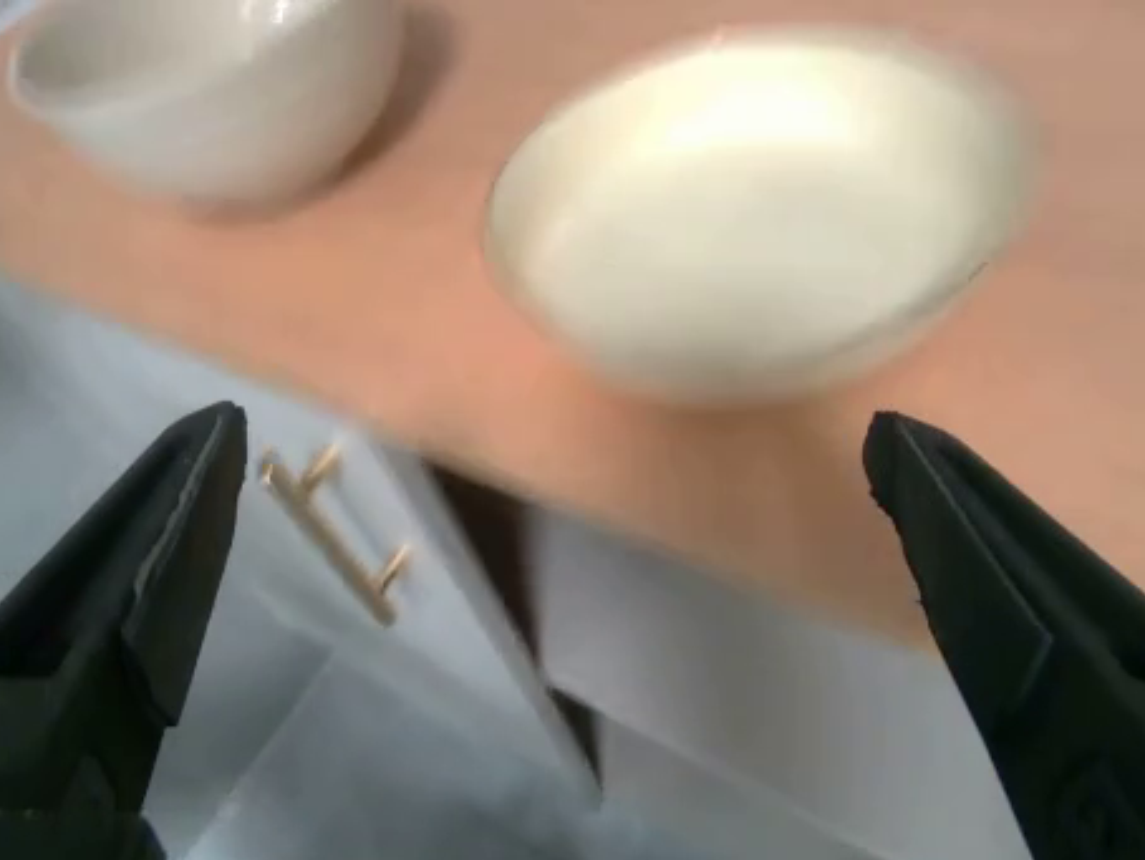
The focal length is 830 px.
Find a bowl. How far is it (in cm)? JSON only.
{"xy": [752, 210], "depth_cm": 24.7}
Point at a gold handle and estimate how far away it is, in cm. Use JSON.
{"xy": [293, 488], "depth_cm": 34.7}
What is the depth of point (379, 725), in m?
0.979
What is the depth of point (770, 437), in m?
0.192
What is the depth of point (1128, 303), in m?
0.195
